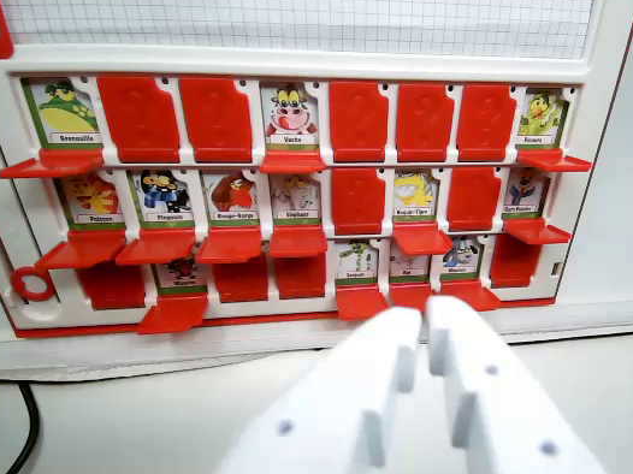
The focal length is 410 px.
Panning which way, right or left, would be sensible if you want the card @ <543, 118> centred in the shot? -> Right.
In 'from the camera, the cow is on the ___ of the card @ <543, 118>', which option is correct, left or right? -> Left.
